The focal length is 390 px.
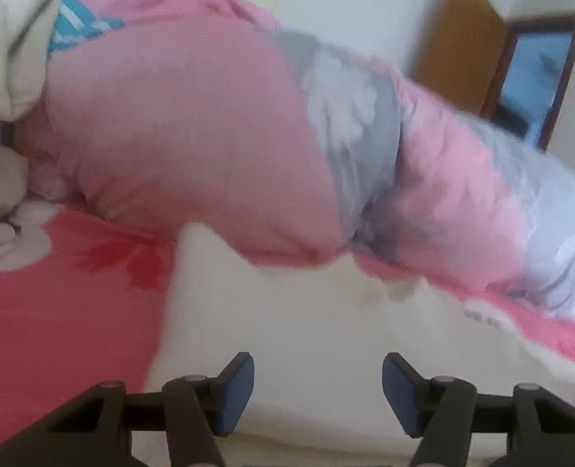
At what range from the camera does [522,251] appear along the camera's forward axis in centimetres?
48.7

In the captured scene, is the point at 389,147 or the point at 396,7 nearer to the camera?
the point at 389,147

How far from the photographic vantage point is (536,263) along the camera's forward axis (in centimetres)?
50.1

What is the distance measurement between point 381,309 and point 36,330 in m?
0.312

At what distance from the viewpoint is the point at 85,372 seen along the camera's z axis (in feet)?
0.625

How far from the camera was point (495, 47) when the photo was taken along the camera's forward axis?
7.711 feet

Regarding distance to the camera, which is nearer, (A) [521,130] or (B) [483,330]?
(B) [483,330]

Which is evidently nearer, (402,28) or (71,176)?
(71,176)

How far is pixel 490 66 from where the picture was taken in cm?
241.3

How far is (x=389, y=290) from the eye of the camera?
422 mm

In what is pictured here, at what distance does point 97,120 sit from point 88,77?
0.045 meters

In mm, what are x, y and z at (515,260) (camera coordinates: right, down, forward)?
(335, 34, 499)

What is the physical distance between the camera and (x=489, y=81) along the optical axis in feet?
8.076

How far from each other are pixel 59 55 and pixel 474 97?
2801 mm

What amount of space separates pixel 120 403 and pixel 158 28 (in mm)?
384

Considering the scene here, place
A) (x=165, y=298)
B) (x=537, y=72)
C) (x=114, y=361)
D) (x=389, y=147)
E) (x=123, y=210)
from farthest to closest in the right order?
(x=537, y=72)
(x=389, y=147)
(x=123, y=210)
(x=165, y=298)
(x=114, y=361)

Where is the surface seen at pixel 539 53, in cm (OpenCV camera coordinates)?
(175.1, -134.7, 211.3)

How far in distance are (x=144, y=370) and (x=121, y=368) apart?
1.5cm

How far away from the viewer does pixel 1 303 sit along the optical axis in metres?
0.213

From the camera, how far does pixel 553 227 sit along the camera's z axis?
0.483m

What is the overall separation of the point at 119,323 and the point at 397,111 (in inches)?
15.16

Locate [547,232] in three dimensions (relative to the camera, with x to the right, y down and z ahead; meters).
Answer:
(0.385, -0.010, 0.482)

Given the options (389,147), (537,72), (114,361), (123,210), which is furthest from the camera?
(537,72)
